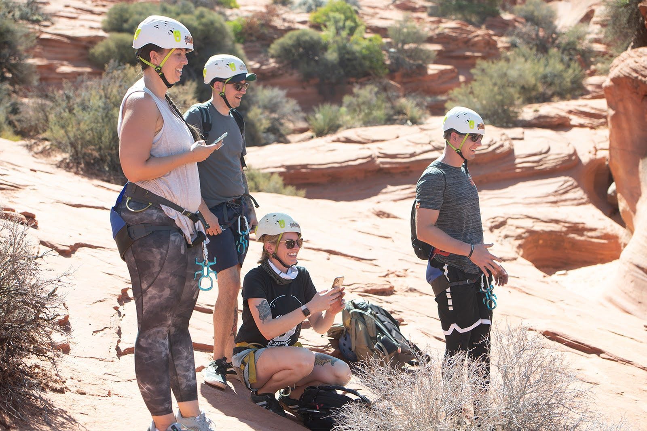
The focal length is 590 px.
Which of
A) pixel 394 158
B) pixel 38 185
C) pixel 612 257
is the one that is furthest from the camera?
pixel 394 158

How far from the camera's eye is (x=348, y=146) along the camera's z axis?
1331 centimetres

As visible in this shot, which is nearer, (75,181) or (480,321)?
(480,321)

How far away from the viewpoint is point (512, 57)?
1977cm

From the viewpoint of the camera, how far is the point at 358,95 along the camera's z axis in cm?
1948

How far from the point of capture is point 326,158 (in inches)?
500

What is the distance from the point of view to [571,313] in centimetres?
648

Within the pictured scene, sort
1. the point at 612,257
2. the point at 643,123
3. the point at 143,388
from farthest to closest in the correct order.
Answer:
the point at 612,257 > the point at 643,123 > the point at 143,388

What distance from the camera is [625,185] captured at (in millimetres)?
9492

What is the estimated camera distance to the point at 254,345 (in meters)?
3.77

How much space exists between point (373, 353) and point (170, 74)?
2.50 metres

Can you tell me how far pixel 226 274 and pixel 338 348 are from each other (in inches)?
54.5

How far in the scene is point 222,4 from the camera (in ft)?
83.3

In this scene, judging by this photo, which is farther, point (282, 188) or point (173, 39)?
point (282, 188)

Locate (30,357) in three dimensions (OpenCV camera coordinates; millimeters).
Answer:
(-1589, 770, 3201)

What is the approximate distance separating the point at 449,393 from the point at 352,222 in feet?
20.5

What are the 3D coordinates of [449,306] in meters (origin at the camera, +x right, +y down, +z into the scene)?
(0.77, 0.56, 3.63)

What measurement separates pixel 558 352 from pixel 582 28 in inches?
872

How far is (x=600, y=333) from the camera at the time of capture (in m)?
5.99

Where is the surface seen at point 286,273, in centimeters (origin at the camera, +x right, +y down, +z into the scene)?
(-24, 37, 375)

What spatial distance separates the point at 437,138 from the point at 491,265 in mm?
10334

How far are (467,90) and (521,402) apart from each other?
16.0 meters

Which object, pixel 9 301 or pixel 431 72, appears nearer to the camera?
pixel 9 301
